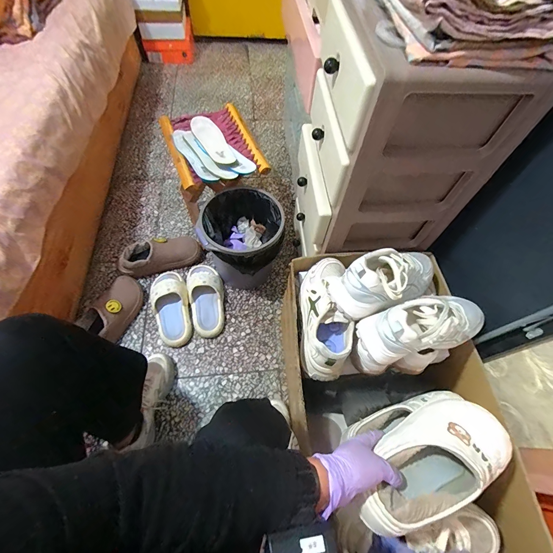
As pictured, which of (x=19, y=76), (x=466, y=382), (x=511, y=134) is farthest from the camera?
(x=19, y=76)

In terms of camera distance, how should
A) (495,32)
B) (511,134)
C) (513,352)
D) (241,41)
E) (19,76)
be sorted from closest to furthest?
(495,32) → (511,134) → (513,352) → (19,76) → (241,41)

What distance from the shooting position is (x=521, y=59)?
1.229 ft

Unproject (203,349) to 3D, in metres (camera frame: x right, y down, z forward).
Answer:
(-0.219, 0.218, 0.877)

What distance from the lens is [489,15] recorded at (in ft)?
1.104

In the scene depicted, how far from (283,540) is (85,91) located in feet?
4.688

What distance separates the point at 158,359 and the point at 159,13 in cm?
218.0

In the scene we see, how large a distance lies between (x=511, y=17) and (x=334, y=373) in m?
0.567

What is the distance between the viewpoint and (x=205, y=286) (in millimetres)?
897

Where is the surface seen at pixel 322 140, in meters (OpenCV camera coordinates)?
(0.097, -0.287, 0.619)

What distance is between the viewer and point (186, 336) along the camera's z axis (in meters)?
0.890

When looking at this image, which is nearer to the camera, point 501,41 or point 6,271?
point 501,41

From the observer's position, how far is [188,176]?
78.1 cm

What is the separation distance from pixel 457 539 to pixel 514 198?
1.897 feet

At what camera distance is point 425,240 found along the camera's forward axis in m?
0.685

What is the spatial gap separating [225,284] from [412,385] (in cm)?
61.3

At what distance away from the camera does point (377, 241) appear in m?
0.716

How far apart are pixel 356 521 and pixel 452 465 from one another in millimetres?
189

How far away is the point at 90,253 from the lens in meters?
1.060

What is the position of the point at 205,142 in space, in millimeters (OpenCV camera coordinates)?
(-206, -390, 849)

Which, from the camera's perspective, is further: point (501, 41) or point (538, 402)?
point (538, 402)

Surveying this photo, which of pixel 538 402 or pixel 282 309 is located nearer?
pixel 538 402

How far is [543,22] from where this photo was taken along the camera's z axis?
343 mm
